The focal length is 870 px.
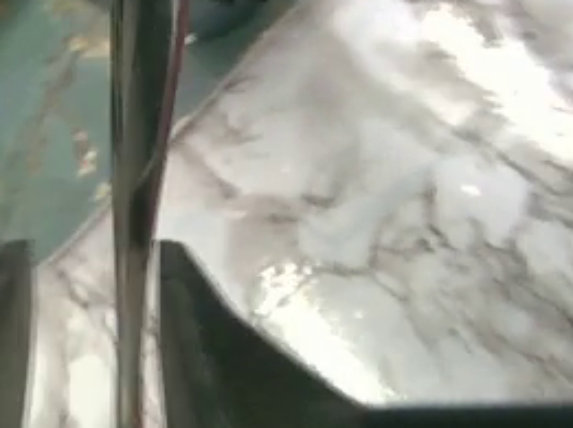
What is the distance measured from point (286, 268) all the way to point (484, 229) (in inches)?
3.48

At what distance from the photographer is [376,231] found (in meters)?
0.39

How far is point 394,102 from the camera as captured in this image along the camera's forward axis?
1.304 feet

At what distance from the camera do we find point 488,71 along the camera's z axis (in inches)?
15.02

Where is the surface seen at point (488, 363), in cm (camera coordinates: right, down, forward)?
(7.6, 5.7, 35.5)

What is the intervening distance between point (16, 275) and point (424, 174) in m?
0.28

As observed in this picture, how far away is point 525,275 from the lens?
0.36 m

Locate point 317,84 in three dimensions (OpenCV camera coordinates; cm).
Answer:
(1.4, -6.2, 41.7)

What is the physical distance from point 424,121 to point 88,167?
184mm

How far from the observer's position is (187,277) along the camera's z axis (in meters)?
0.12

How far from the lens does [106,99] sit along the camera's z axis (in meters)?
0.47

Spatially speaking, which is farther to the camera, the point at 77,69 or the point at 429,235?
the point at 77,69

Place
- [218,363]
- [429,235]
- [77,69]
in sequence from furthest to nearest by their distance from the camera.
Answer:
[77,69]
[429,235]
[218,363]

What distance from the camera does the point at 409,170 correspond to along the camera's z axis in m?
0.39

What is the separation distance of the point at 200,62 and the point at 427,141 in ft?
0.42

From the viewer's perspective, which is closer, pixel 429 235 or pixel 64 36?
pixel 429 235

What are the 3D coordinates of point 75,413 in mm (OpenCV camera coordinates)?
(-108, 102, 437)

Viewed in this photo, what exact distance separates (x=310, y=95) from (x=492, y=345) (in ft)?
0.46

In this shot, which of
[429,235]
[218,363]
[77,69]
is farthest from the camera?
[77,69]

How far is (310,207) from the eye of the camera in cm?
40.5

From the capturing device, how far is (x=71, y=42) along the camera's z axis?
49.2 cm

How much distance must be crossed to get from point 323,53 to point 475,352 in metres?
0.15
